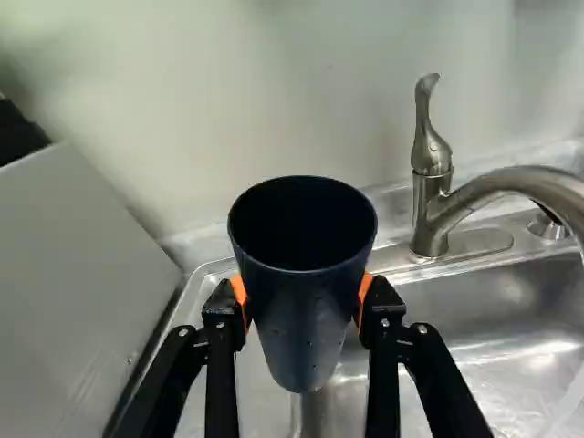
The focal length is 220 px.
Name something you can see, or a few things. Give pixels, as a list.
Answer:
- dark cup [307, 319]

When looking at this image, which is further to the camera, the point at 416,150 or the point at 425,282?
the point at 425,282

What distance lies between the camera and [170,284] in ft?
1.394

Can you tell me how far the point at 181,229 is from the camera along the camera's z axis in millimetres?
476

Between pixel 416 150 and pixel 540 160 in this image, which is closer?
pixel 416 150

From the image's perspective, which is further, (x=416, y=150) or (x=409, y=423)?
(x=409, y=423)

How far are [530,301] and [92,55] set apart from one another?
78.1 centimetres

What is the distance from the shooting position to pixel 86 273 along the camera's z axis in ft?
0.939

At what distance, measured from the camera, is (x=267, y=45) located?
29.3cm

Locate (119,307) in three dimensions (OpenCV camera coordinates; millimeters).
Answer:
(-268, 120, 320)

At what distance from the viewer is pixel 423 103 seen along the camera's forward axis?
23.5cm

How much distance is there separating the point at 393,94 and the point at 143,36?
1.181ft

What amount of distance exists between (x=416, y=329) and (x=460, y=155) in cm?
39.2

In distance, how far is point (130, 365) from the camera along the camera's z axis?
31.7 cm

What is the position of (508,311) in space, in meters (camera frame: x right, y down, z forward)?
(0.365, 0.148, 0.375)

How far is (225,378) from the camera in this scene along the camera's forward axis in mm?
96

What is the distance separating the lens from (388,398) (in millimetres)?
87

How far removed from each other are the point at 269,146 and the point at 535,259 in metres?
0.452
